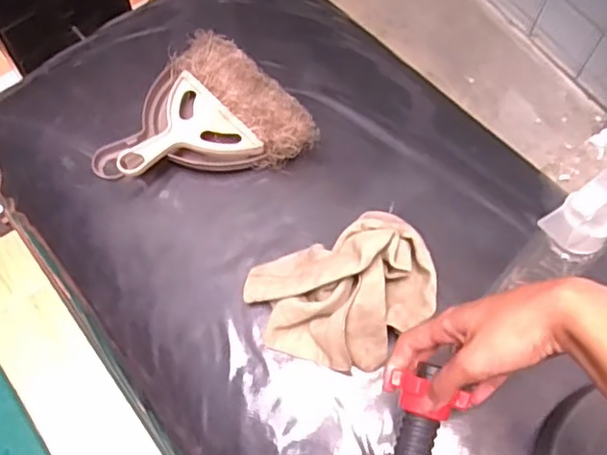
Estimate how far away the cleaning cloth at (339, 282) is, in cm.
52.0
